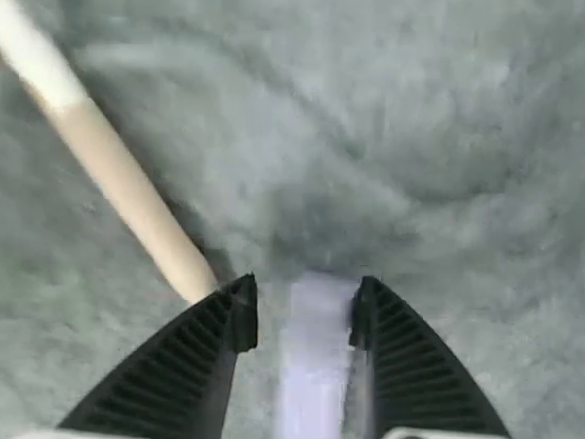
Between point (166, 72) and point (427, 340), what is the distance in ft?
0.29

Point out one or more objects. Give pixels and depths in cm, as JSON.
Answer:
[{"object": "pale lilac block", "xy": [315, 373], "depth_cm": 13.0}]

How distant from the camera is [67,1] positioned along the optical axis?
0.12 metres

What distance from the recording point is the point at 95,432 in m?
0.08

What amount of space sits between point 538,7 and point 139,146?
0.10m

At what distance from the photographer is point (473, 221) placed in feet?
0.41

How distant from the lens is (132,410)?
0.278 feet

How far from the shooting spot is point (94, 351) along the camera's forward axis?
0.14 m

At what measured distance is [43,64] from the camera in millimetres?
114

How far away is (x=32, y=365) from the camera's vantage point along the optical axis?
0.479 feet

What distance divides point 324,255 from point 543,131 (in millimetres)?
64

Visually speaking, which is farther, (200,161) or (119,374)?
(200,161)

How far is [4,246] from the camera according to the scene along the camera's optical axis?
137 mm

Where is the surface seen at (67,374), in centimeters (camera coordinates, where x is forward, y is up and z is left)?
(14.6, -4.7, 6.8)

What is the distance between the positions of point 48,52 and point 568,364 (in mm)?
159

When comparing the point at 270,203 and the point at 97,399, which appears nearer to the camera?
the point at 97,399

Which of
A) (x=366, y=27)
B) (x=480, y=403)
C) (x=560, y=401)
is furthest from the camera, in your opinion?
(x=560, y=401)

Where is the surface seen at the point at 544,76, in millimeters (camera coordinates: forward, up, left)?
(115, 35, -61)
